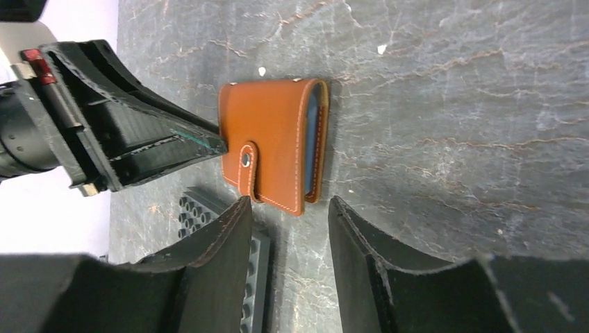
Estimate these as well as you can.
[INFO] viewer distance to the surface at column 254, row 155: 20.0 centimetres
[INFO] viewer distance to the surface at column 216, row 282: 7.2 centimetres
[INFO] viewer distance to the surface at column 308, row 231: 18.9 centimetres
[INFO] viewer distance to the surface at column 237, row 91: 21.5 centimetres
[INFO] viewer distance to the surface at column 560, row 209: 9.9 centimetres
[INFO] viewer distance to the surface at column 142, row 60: 42.5 centimetres
